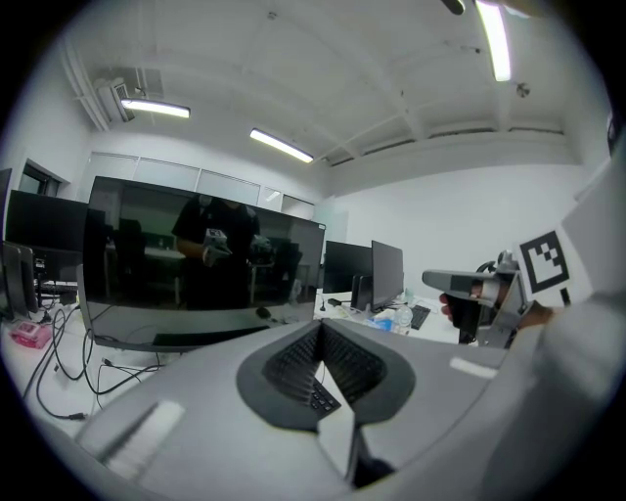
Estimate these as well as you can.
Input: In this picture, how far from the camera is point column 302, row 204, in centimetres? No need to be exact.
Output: 335 cm
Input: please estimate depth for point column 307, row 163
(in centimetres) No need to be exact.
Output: 324 cm
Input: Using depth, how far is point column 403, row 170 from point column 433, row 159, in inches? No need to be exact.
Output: 22 in
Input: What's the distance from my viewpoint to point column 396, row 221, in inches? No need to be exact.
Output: 88 in
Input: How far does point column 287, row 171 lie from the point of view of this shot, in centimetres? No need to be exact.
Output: 294 cm
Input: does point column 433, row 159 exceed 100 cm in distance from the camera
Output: yes
